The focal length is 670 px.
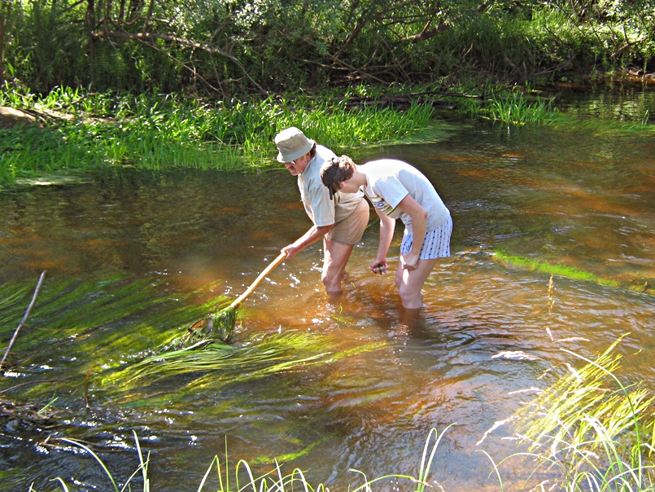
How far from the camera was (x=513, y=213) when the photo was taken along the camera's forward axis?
6590mm

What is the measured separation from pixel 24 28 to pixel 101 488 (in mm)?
9694

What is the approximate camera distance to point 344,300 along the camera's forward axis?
4.86 metres

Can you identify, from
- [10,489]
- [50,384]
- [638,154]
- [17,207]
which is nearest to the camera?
[10,489]

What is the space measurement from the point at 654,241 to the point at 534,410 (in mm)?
3059

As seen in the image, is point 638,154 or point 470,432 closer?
point 470,432

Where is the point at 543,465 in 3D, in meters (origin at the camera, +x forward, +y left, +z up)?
(2.90, -0.94, -0.95)

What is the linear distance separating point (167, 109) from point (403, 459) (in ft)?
27.1

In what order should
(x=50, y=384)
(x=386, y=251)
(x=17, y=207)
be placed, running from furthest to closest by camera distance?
(x=17, y=207), (x=386, y=251), (x=50, y=384)

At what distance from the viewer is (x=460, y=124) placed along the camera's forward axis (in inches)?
449

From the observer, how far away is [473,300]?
471 centimetres

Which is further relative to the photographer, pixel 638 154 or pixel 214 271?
pixel 638 154

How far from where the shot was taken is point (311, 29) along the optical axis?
1087 centimetres

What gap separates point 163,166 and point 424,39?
267 inches

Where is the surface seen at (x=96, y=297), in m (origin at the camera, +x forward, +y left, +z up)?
(4.72, 1.61, -0.36)

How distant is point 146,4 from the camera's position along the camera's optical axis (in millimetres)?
11274

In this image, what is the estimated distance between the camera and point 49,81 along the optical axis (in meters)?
10.6

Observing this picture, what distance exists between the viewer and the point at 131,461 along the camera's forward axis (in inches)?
119

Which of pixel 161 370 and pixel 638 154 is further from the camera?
pixel 638 154

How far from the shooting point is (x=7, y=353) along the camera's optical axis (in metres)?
3.52

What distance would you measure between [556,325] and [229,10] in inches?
317

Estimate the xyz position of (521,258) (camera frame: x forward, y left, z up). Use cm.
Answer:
(542, -157, -10)

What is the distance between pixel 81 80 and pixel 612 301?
29.9 ft
